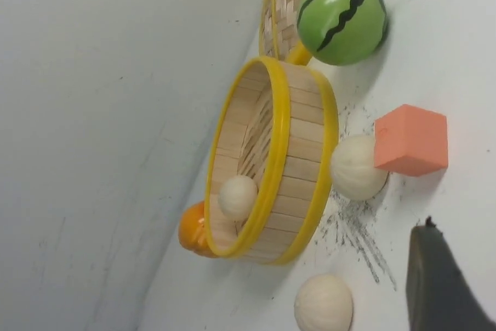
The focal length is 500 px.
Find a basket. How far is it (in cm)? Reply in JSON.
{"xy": [277, 135], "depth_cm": 44.9}
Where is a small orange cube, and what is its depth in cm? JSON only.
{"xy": [410, 128], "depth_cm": 32.1}
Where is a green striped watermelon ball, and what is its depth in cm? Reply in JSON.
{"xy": [342, 16], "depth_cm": 39.0}
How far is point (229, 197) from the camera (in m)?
0.559
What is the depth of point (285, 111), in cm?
45.6
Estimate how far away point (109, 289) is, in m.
1.097
